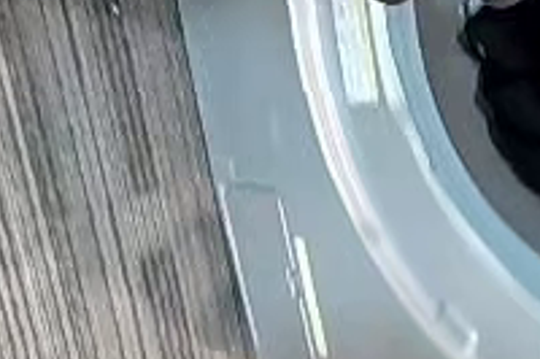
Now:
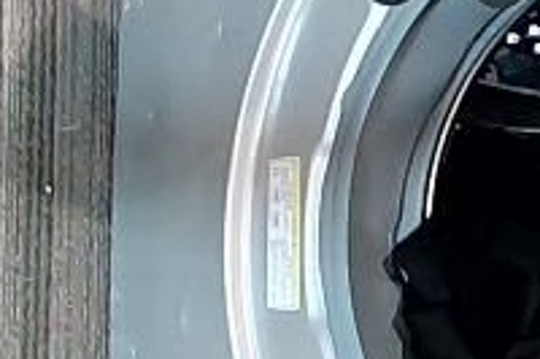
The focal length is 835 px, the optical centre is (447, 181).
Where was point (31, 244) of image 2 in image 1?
[113, 67]
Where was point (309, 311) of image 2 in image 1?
[388, 102]
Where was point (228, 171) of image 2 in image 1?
out of view
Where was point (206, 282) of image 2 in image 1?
[285, 83]
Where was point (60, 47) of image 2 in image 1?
out of view
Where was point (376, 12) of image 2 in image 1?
out of view
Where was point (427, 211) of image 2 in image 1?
out of view
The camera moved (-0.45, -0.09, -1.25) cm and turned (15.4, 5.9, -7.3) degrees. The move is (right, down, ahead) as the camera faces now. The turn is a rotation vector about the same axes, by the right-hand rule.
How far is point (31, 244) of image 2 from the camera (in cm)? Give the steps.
In image 1: (113, 67)
Lens distortion: small
With the camera's turn undone = (113, 67) rotated by (-15.4, -5.9, 7.3) degrees = (15, 243)
Shift in x = 15 − 31 = -16 px
Pixels from centre = 15 − 447 = -432 px
Depth = (focal length × move right − pixels from centre × move ahead) ÷ shift = (835 × (-0.45) − (-432) × (-1.25)) ÷ (-16) = (-375.75 − 540) ÷ (-16) = -915.75 ÷ (-16) = 57.2 cm
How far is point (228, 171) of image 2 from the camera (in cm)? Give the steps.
In image 1: out of view, so can't triangulate
Depth by eye ≈ 48.4 cm
